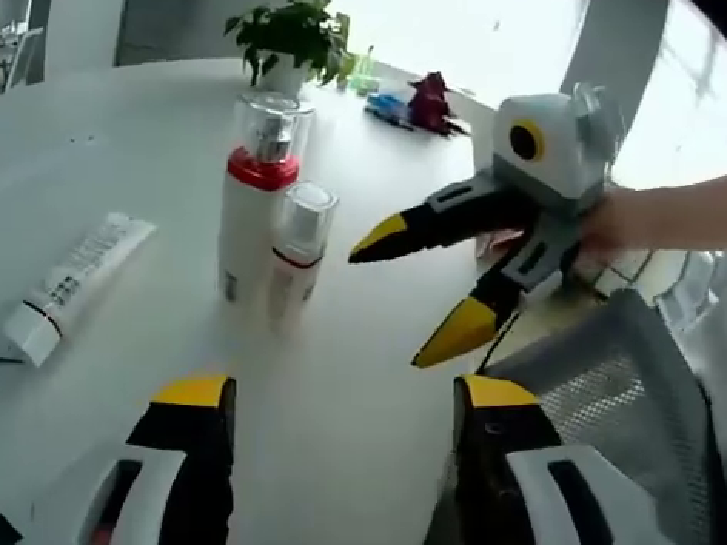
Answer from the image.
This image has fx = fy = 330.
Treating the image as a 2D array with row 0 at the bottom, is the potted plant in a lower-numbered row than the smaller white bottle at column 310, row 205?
No.
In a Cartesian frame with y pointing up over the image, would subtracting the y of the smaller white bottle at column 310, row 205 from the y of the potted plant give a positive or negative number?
Positive.
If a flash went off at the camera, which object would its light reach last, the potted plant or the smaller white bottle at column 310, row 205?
The potted plant.
